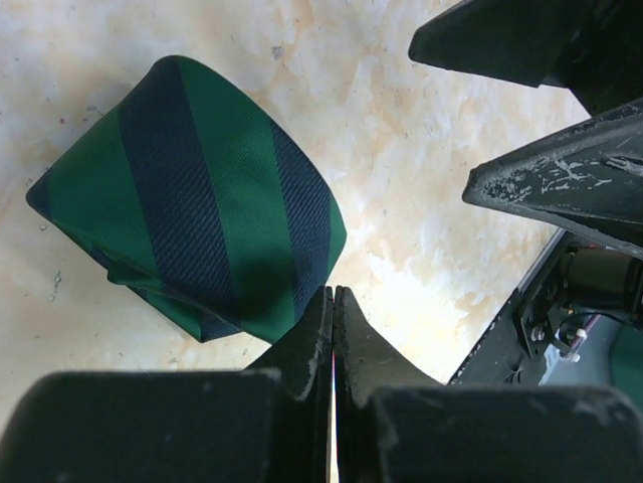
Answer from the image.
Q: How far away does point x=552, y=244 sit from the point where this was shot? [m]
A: ~0.421 m.
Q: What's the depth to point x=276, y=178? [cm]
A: ~14.2 cm.
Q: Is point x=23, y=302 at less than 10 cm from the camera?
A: No.
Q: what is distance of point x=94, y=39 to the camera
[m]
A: ~0.160 m.
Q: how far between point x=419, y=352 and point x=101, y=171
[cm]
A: ~24.5 cm.
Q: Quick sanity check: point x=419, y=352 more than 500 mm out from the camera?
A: No.
